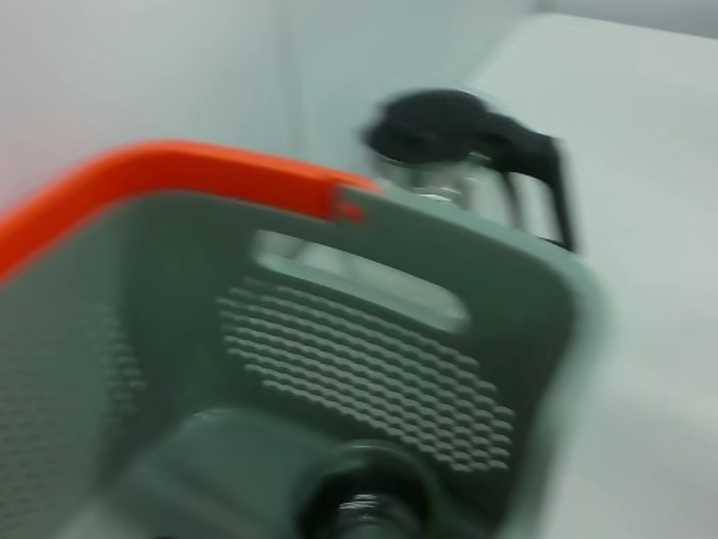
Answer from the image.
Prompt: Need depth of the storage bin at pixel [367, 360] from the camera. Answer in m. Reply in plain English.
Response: That's 0.421m.

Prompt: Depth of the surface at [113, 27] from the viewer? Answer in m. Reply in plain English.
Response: It's 0.414m away.

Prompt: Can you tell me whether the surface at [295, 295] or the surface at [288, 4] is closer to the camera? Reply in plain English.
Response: The surface at [295, 295].

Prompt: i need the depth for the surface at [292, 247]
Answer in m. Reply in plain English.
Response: Looks like 0.437m.

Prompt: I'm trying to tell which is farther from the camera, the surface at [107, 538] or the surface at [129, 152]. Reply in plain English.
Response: The surface at [107, 538], I'd say.

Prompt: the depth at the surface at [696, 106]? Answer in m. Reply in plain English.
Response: 0.689m from the camera.

